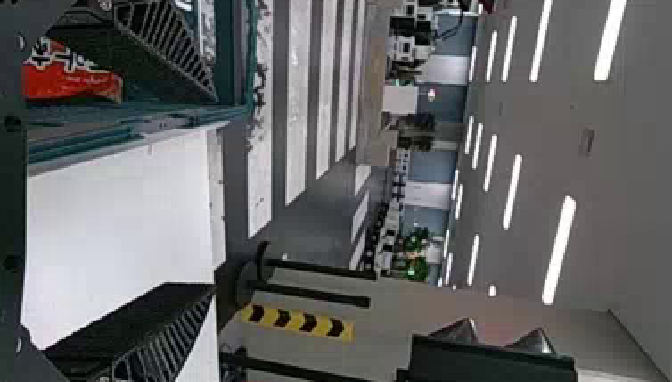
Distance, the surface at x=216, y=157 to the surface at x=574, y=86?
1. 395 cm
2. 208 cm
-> 1.
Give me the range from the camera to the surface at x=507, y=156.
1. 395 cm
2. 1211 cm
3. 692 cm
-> 3.
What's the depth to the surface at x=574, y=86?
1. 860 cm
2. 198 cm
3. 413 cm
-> 3.
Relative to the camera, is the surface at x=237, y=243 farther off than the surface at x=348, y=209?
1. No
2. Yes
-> 1.
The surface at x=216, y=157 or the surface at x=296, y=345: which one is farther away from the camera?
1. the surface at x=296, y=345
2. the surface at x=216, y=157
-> 1.
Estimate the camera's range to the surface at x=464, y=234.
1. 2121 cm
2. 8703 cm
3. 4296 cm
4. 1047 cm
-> 4.
